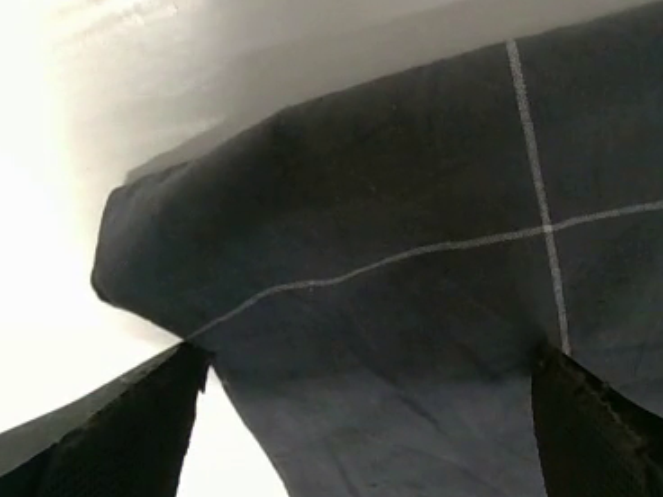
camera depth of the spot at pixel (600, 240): 12 centimeters
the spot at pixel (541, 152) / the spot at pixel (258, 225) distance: 5 centimeters
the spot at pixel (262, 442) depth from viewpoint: 16 centimeters
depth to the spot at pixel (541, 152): 11 centimeters
